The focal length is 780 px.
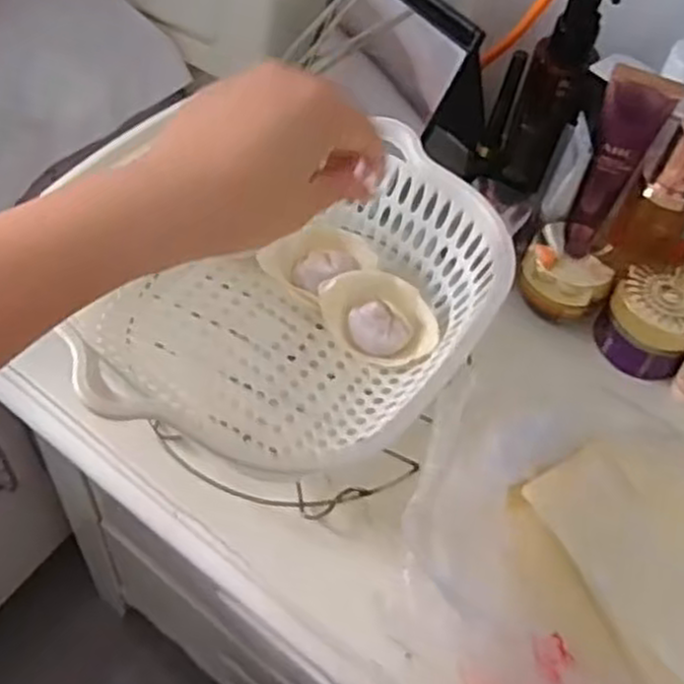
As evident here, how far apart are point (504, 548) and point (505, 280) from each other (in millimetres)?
124

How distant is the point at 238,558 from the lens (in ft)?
1.31

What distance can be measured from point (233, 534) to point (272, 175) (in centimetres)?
19.6

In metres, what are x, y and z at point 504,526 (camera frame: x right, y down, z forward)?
(0.070, 0.079, 0.364)

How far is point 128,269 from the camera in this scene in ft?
0.91

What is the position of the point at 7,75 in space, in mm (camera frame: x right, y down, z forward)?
(-226, -180, 497)

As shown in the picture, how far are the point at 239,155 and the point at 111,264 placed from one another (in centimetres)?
6.2

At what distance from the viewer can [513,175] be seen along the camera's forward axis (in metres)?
0.50

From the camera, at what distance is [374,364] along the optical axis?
434 mm

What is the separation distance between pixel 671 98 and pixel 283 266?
0.23 metres

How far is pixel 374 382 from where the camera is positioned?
1.403ft

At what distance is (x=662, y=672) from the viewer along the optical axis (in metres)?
0.33

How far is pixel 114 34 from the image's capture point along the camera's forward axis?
1.795 feet

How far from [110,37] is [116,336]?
255 mm

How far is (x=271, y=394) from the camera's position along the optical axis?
416 mm

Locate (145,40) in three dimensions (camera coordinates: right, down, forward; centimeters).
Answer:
(-15.1, -23.1, 56.9)

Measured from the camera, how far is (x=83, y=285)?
26.9 cm

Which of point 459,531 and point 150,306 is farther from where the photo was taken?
point 150,306

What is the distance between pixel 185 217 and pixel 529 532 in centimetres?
20.6
